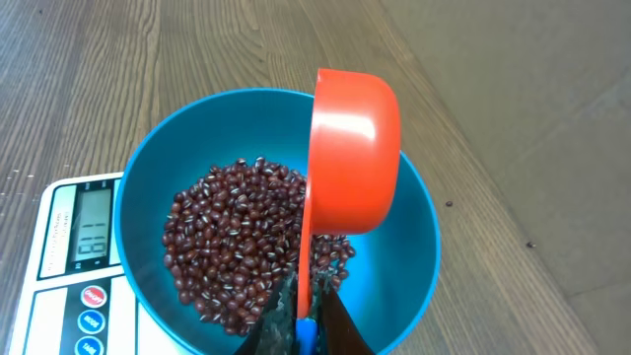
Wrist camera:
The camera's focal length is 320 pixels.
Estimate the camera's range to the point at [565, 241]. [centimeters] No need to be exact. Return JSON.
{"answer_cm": 32}
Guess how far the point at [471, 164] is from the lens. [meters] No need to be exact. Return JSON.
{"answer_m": 0.40}
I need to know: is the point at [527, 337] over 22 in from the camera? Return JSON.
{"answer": false}
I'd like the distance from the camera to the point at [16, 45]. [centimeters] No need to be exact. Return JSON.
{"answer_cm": 31}
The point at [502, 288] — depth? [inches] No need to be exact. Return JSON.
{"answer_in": 12}
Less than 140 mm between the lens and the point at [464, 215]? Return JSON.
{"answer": false}
